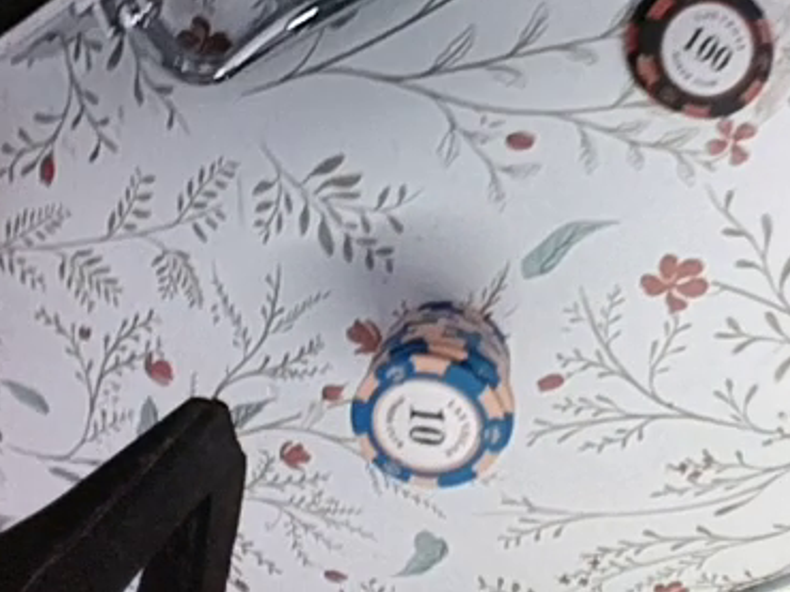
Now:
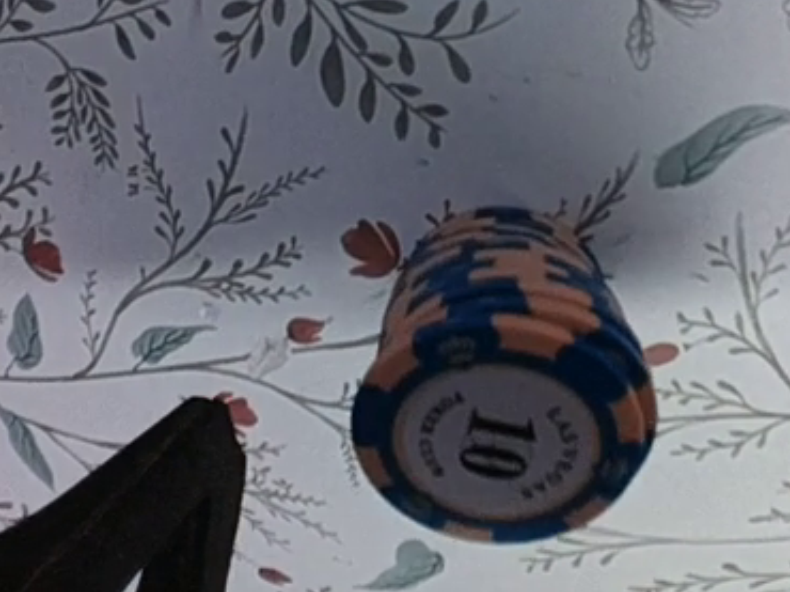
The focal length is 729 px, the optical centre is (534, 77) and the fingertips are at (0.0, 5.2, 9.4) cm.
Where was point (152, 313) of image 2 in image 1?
[236, 395]
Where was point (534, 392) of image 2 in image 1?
[438, 393]
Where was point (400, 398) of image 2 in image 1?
[372, 404]
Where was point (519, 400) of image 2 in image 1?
[432, 398]
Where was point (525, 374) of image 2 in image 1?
[431, 383]
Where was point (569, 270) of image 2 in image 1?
[458, 331]
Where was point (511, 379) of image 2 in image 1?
[425, 387]
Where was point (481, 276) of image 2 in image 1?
[407, 338]
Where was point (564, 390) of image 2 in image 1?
[452, 390]
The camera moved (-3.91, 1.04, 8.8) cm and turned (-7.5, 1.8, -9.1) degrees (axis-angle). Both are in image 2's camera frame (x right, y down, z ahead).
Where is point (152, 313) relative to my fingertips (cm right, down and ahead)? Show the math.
Same point in image 1: (236, 395)
Lens distortion: too large to triangulate
Depth by eye ≈ 13.8 cm
Right of the camera ≈ -8.3 cm
Down from the camera ≈ 5.1 cm
Offset = (right, down, depth) − fingertips = (-8.3, 5.1, 13.8) − (0.0, 5.2, 9.4) = (-8.3, -0.1, 4.4) cm
Would closing now pinch that exact spot? no
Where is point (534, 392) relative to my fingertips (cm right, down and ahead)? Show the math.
Same point in image 1: (438, 393)
Lens distortion: too large to triangulate
Depth by eye ≈ 8.7 cm
Right of the camera ≈ 0.0 cm
Down from the camera ≈ 4.0 cm
Offset = (right, down, depth) − fingertips = (0.0, 4.0, 8.7) − (0.0, 5.2, 9.4) = (0.0, -1.2, -0.7) cm
Would closing now pinch that exact spot? maybe
